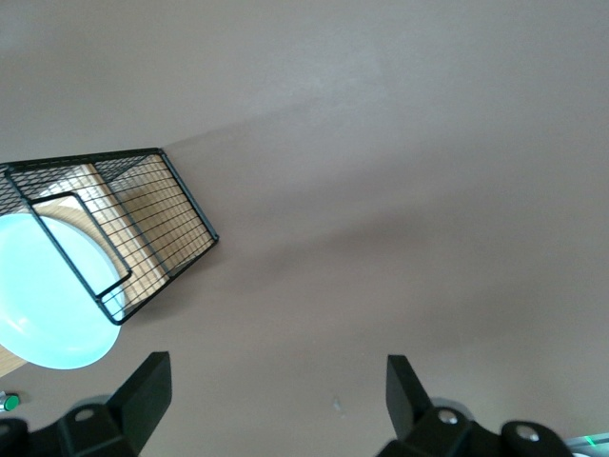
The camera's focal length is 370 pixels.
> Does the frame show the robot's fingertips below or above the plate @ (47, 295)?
Below.
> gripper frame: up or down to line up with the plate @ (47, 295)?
Down.
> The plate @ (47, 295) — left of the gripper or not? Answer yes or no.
Yes.
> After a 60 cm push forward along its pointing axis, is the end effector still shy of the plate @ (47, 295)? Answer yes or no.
No.
